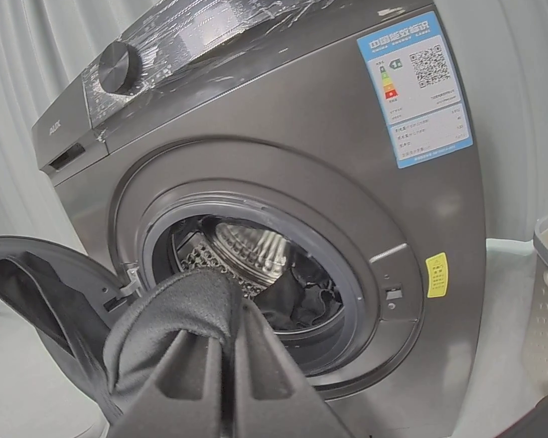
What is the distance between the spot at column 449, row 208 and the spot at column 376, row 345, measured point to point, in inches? Close to 8.0 in.
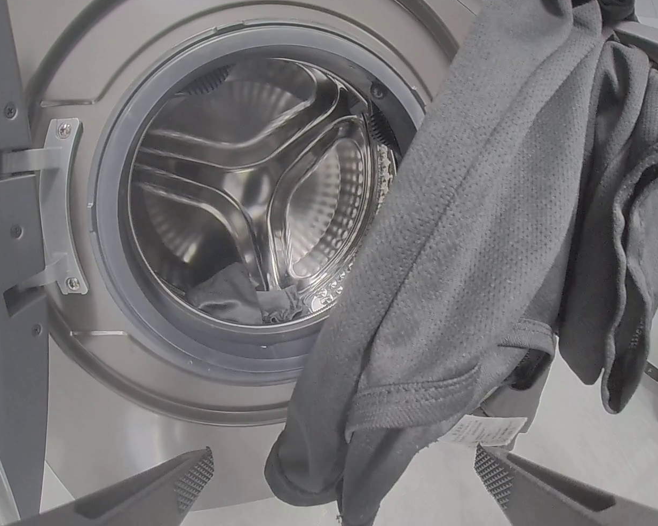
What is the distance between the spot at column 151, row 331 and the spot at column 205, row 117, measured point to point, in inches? Close to 14.5 in.
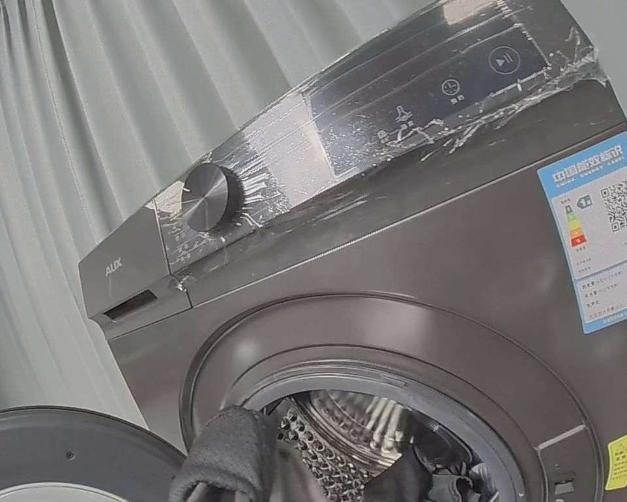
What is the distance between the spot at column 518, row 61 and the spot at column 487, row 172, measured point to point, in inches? Close to 2.7 in.
